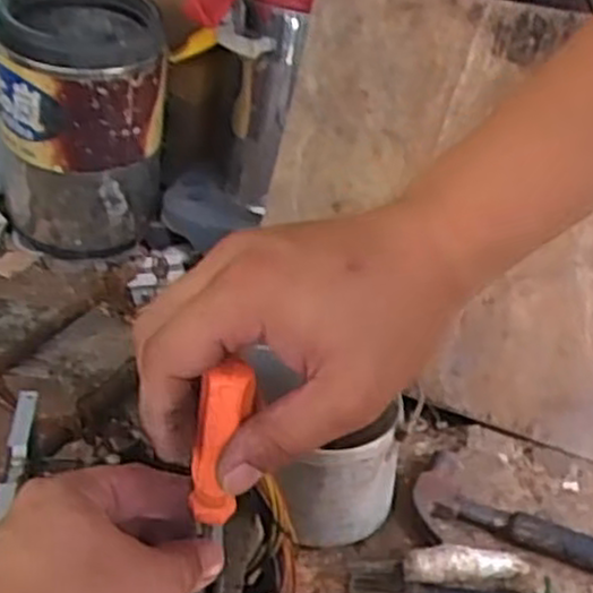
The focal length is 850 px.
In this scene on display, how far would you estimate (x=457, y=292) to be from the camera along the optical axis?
0.300m

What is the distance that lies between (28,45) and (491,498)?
0.837 metres

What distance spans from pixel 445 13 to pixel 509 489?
58.4cm

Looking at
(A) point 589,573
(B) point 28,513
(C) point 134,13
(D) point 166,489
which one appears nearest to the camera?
(B) point 28,513

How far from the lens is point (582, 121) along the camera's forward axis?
0.988ft

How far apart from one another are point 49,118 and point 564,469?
83.7 cm

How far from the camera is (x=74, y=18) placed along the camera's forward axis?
137.3 cm

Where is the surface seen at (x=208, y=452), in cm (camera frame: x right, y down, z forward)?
(-3.3, 5.8, 31.6)

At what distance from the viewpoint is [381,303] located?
0.290 meters

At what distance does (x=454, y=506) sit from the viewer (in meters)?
0.919

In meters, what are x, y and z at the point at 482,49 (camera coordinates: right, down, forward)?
(0.226, -0.300, 1.048)

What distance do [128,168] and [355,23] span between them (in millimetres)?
412

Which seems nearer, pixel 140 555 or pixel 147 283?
pixel 140 555

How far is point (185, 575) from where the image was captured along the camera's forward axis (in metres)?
0.310

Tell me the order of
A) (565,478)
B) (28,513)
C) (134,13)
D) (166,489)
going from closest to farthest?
(28,513) → (166,489) → (565,478) → (134,13)

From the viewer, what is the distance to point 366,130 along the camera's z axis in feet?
3.668

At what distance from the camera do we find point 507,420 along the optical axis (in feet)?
3.482

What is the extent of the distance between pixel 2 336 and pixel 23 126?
0.730 metres

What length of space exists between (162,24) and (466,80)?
47.7 cm

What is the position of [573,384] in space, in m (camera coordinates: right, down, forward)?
(0.336, 0.107, 1.040)

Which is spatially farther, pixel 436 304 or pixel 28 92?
pixel 28 92

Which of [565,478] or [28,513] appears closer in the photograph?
[28,513]

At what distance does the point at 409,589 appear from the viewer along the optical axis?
2.790 feet
